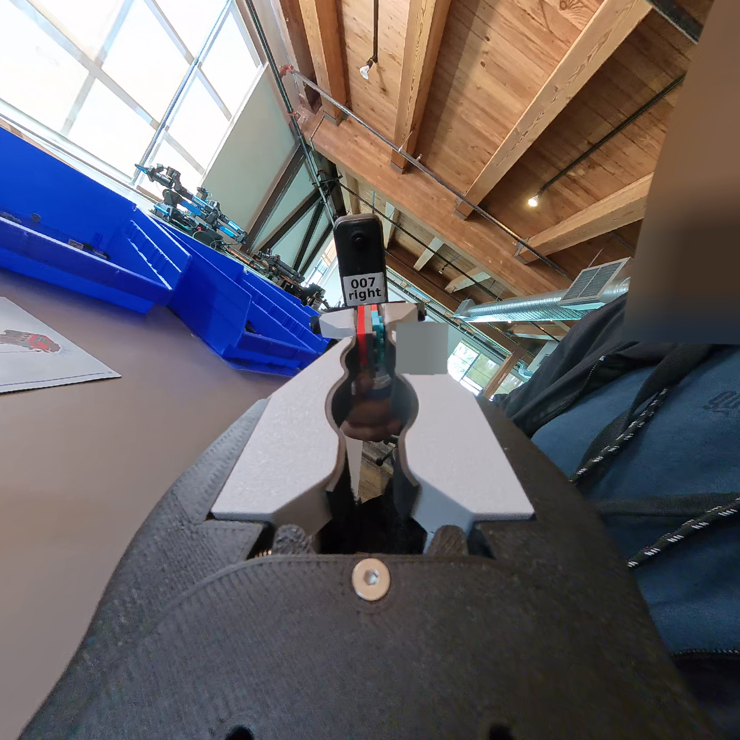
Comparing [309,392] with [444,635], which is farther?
[309,392]

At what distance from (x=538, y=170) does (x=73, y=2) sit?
4123mm

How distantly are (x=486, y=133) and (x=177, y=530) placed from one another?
14.828ft

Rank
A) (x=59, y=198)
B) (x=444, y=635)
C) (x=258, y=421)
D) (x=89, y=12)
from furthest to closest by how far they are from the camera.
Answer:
(x=89, y=12) → (x=59, y=198) → (x=258, y=421) → (x=444, y=635)

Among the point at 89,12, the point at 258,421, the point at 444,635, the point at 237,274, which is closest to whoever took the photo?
the point at 444,635

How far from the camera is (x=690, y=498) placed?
0.554ft

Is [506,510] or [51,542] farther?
[51,542]

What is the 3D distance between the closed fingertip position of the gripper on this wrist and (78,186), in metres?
0.655

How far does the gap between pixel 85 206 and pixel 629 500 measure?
0.798 meters

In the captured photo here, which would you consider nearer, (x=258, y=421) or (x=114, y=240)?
(x=258, y=421)

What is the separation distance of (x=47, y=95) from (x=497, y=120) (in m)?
3.823

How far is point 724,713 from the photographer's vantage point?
12.3cm

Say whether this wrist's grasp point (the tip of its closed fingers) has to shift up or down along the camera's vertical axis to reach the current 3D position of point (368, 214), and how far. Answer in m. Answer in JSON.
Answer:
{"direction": "up", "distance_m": 0.123}

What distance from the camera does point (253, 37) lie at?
3359 millimetres

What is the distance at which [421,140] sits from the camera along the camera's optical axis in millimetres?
4300

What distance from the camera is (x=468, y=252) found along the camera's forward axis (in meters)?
4.975

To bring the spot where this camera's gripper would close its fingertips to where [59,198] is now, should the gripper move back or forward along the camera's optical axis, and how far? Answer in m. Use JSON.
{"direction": "forward", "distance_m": 0.344}

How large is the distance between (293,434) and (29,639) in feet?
0.443

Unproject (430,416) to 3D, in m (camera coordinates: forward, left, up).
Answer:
(0.088, -0.017, -0.013)

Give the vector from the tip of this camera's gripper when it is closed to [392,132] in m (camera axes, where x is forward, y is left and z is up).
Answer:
(4.338, -0.331, 3.415)

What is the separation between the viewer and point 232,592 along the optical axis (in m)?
0.049

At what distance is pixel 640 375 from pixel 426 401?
0.255 metres

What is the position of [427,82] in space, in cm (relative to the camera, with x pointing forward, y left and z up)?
(322.0, -59.4, 298.4)

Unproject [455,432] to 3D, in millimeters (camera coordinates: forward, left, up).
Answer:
(83, -23, -17)

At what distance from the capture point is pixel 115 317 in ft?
1.221

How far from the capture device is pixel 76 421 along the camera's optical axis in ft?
0.683

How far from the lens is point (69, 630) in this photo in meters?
0.121
